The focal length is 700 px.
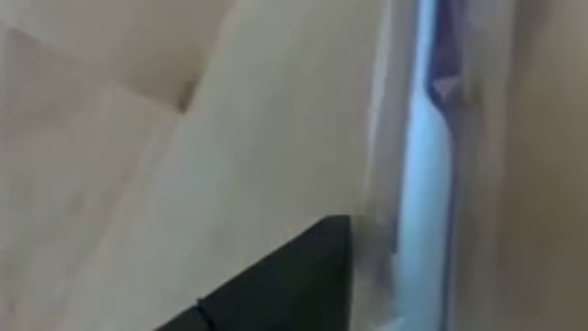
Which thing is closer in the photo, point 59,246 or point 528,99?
point 528,99

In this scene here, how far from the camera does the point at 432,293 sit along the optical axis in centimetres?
10.0

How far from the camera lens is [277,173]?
10.1 cm

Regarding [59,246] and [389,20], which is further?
[59,246]

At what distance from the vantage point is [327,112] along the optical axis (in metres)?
0.097

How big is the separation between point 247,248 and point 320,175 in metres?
0.016

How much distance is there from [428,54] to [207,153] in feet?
0.113

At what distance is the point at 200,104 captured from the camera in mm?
100

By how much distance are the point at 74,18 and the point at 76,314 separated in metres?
0.045

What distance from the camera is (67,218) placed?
111 mm

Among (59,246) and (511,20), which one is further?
(59,246)

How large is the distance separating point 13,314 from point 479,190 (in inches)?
2.93

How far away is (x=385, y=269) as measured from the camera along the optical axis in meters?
0.102

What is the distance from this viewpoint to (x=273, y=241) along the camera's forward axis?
104mm

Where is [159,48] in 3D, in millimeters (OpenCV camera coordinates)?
(-18, -16, 99)

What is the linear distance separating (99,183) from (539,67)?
65 millimetres

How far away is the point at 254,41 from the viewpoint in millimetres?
96

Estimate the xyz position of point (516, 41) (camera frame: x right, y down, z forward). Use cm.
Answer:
(2.9, -1.6, 8.7)

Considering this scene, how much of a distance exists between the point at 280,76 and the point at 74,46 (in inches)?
1.13

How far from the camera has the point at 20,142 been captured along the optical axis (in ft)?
0.356

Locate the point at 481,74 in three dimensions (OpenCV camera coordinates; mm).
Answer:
(25, -12, 89)
